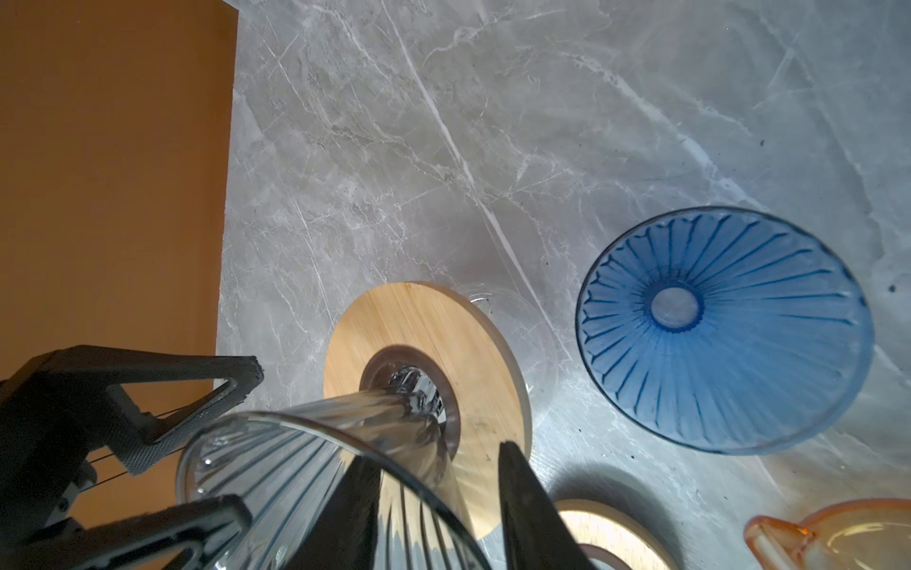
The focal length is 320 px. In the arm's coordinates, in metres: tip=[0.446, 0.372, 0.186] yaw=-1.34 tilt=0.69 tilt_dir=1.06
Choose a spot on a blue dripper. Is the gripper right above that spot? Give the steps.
Blue dripper: pixel (724, 335)
Spot straight below the gripper: (441, 458)
Gap right in the picture ≈ 0.090 m
Gap up in the picture ≈ 0.018 m
Picture right, in the arm's axes = (cos(yaw), sin(yaw)) = (cos(-1.34), sin(-1.34)) = (0.229, -0.973)
Picture up, in the arm's axes = (-sin(yaw), cos(yaw)) = (0.973, 0.229)
Move = gap right * picture right + gap up * picture up = 0.090 * (0.229, -0.973) + 0.018 * (0.973, 0.229) = (0.038, -0.083) m
Target = tip + move = (0.446, 0.372) + (0.038, -0.083) = (0.484, 0.289) m
Length of the move = sqrt(0.038^2 + (-0.083)^2) = 0.091 m
Lined up (within 0.02 m)? 0.091 >= 0.02, so no
